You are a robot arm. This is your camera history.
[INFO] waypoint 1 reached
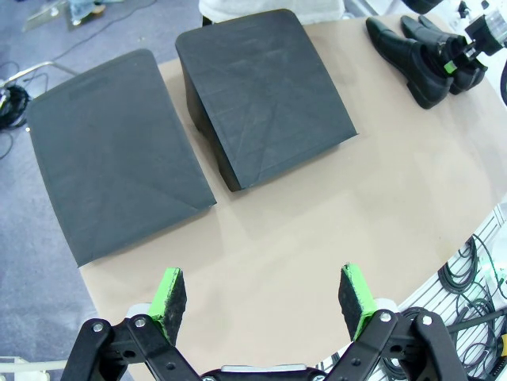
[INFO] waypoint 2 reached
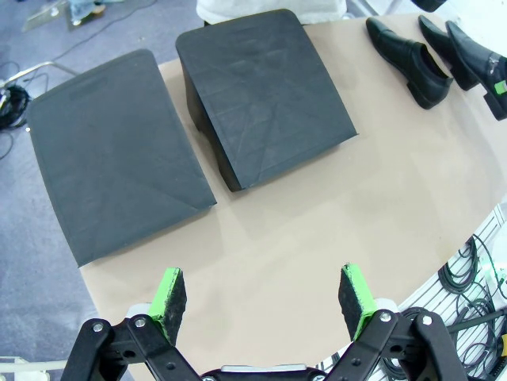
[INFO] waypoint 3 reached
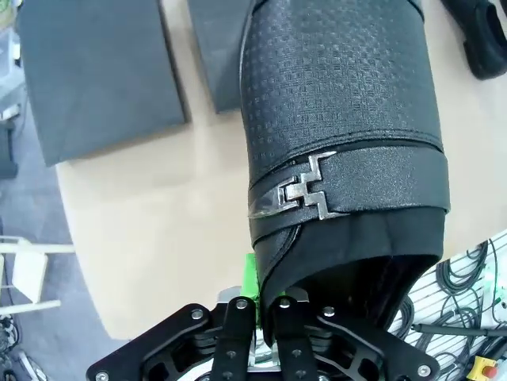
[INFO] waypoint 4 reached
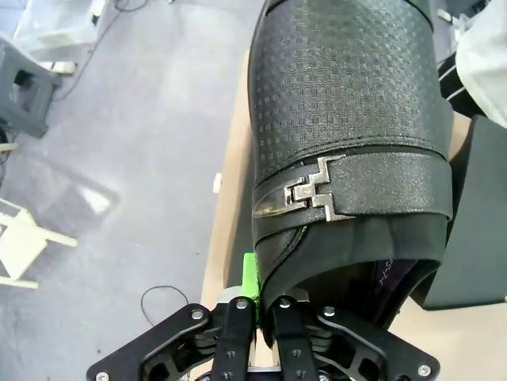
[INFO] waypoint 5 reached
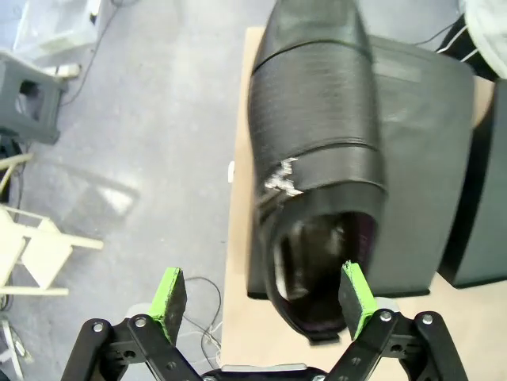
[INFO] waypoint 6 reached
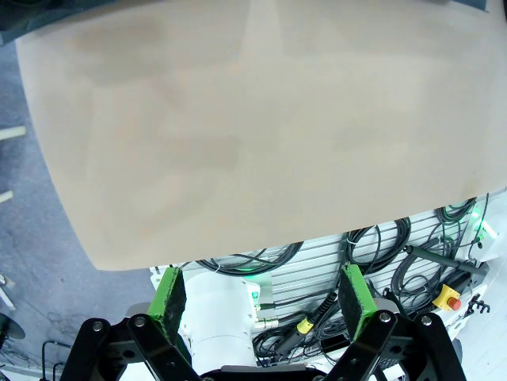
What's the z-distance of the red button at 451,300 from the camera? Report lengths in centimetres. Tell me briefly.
It's 71.6 centimeters away.
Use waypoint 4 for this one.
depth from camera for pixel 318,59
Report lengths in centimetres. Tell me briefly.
The camera is 9.9 centimeters from pixel 318,59.
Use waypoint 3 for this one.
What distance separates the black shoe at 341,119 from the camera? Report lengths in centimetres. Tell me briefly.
Roughly 9.5 centimeters from the viewpoint.
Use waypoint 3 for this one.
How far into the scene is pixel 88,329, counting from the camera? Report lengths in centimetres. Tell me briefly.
Pixel 88,329 sits about 131.5 centimeters away.
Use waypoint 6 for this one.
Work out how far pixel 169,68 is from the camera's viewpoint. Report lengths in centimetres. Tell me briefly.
Somewhere near 24.0 centimeters.
